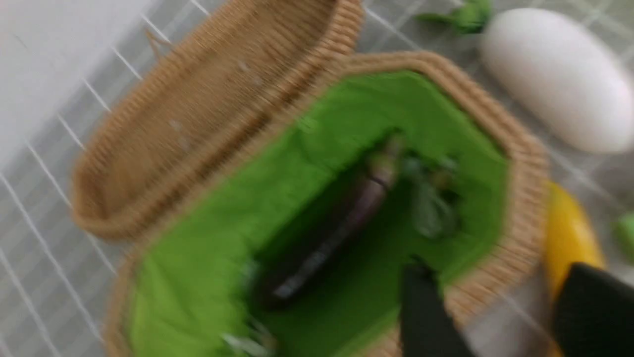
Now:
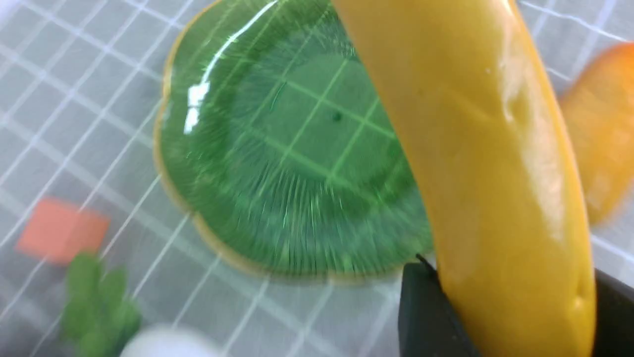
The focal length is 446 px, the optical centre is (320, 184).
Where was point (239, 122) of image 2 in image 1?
out of view
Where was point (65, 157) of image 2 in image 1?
out of view
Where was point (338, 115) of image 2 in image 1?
out of view
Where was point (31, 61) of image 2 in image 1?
out of view
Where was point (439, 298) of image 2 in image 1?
on the gripper
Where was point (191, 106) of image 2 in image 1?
out of view
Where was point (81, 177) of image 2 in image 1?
out of view
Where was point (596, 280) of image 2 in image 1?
on the gripper
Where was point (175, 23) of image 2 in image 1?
out of view
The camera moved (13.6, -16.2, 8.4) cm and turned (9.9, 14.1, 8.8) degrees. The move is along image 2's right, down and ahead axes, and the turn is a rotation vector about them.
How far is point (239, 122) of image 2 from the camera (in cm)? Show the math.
Same point in image 1: out of view, so can't triangulate
Depth ≈ 35.6 cm
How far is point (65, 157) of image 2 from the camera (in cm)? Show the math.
Same point in image 1: out of view, so can't triangulate
Depth ≈ 37.2 cm
